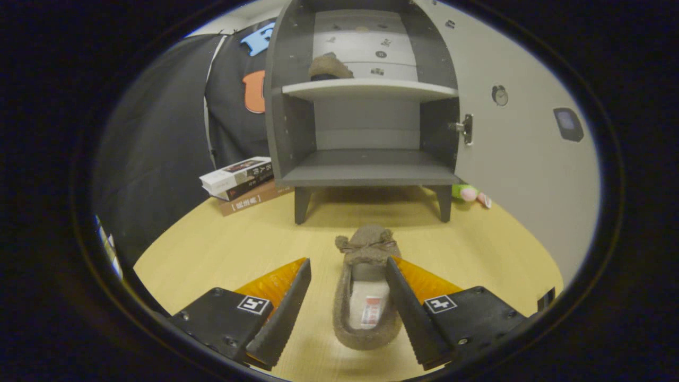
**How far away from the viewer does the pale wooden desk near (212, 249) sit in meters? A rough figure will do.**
Approximately 0.27 m.

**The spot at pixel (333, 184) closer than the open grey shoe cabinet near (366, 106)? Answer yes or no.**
Yes.

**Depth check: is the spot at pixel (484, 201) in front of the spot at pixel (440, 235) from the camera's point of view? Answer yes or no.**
No.

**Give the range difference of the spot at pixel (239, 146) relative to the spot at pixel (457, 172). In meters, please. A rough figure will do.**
Approximately 0.52 m.

